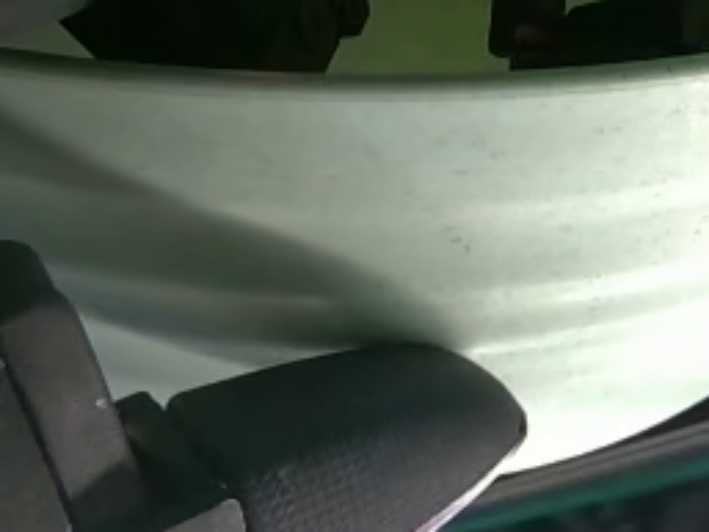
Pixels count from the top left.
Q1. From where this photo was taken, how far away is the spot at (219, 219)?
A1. 94 millimetres

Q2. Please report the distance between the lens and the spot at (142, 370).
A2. 117 millimetres

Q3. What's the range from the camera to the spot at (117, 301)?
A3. 108 millimetres

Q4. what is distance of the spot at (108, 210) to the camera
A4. 97 millimetres

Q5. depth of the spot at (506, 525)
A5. 4524 millimetres

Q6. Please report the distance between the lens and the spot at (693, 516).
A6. 3718 millimetres

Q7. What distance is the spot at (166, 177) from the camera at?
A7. 92 millimetres

